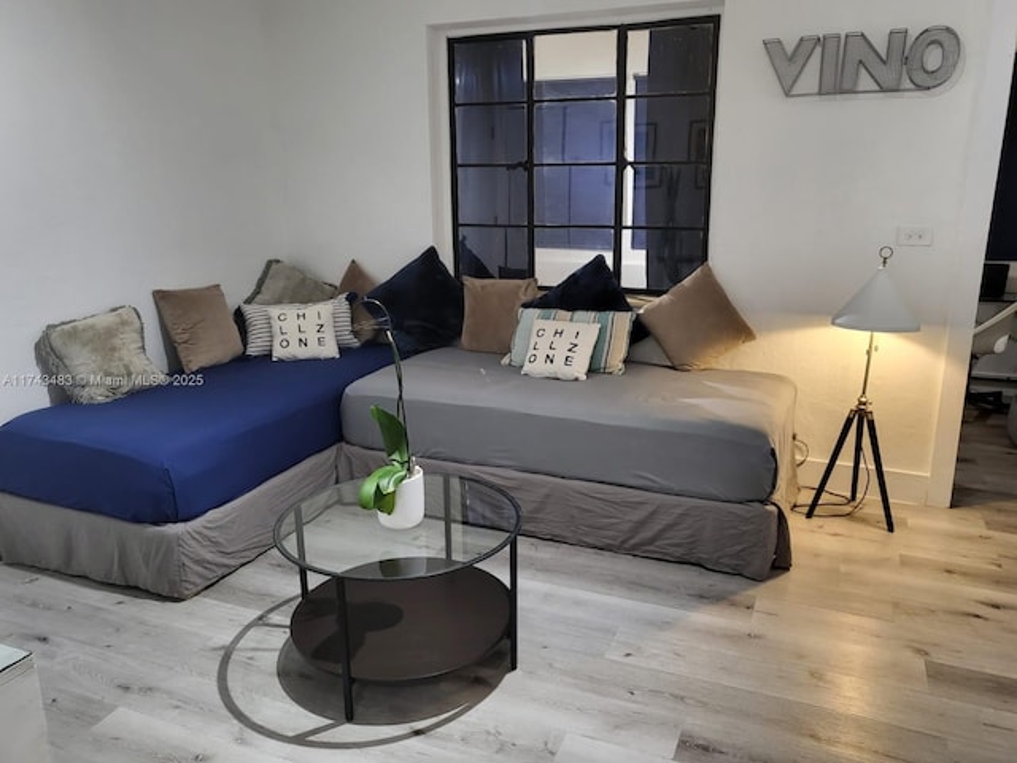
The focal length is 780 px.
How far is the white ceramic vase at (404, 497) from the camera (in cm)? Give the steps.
Opposite edges: (422, 468), (379, 523)
Actual size: about 21.1 cm
Apparent size = sqrt((422 - 379)^2 + (523 - 468)^2) = 70 px
Distance = focal length * actual size / apparent size = 780 * 21.1 / 70 = 235.1 cm
